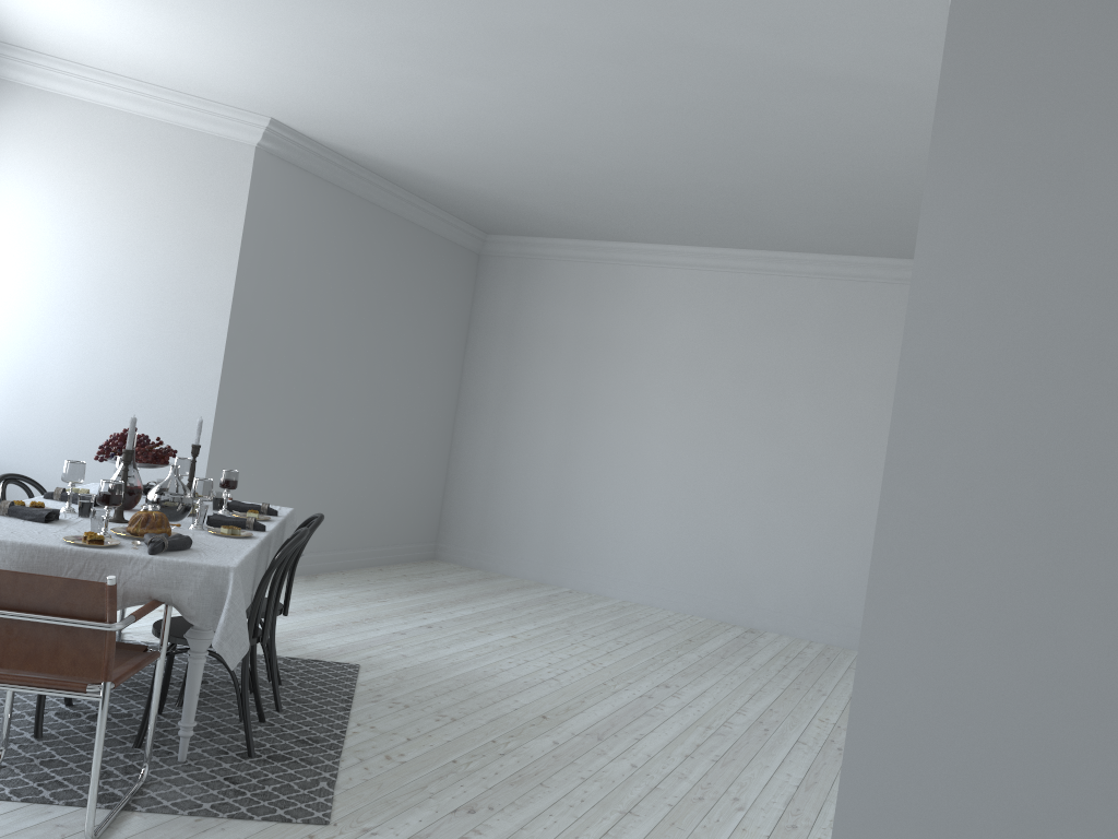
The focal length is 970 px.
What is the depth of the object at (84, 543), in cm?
339.0
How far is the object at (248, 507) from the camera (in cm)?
489.1
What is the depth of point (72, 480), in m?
3.978
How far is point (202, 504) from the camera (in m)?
4.035
